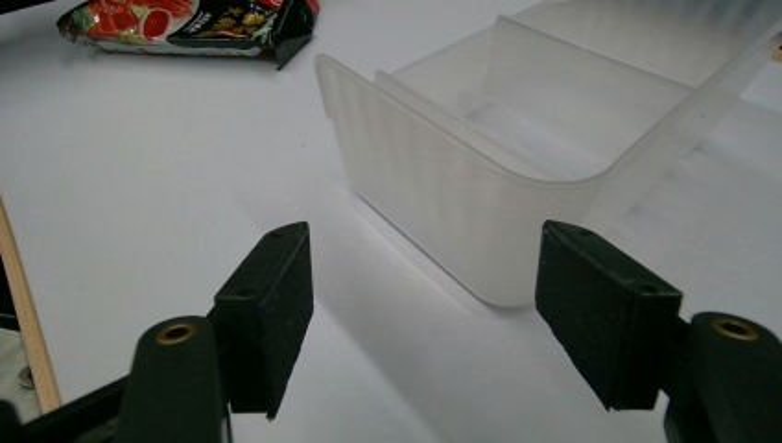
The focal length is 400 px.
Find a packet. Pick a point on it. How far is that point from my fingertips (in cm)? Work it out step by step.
Where the fingertips would meet: at (422, 244), depth ≈ 11.2 cm
Packet: at (185, 23), depth ≈ 36.1 cm
Ahead = object depth - fingertip depth = 36.1 - 11.2 = 24.9 cm
Right of the fingertips ≈ -19.5 cm
Down from the fingertips ≈ -18.6 cm
Distance = √(ahead² + right² + down²) = √(24.9² + (-19.5)² + (-18.6)²) = 36.7 cm
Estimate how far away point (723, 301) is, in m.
0.191
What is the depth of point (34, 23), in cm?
41.7
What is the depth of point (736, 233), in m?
0.217
